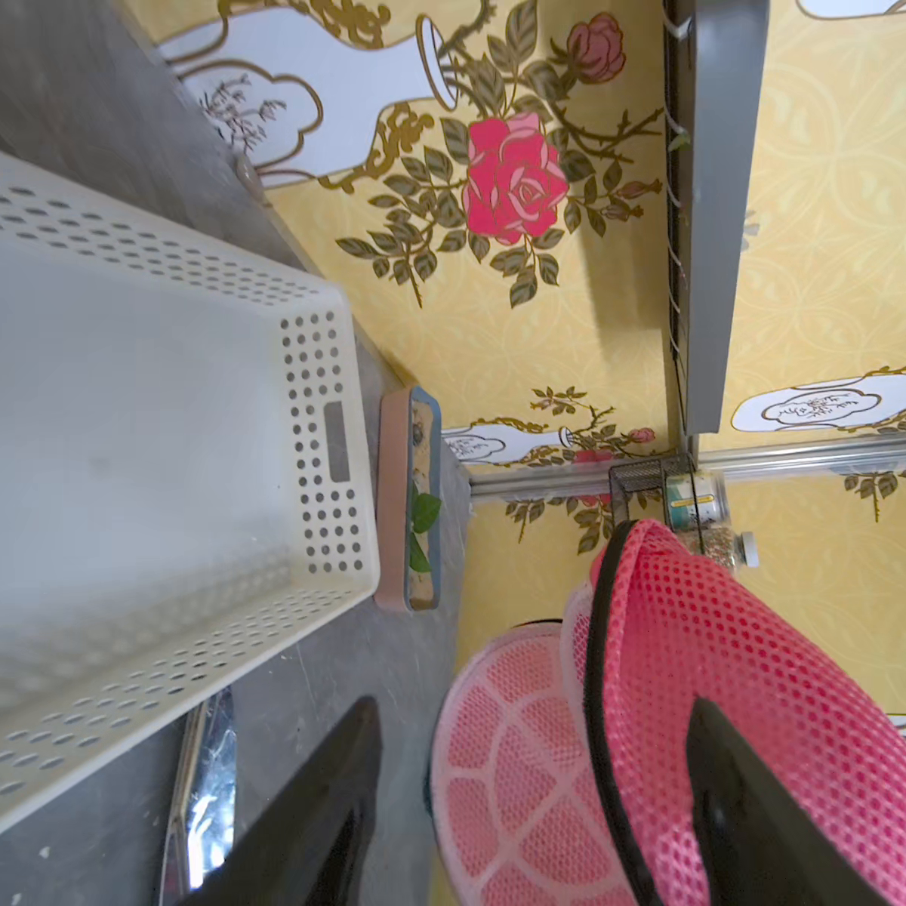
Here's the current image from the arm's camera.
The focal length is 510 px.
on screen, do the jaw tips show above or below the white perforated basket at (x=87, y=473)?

below

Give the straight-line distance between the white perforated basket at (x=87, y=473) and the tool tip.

340 millimeters

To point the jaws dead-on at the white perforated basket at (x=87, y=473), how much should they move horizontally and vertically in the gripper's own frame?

left: 265 millimeters, down: 67 millimeters

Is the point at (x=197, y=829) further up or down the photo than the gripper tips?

down

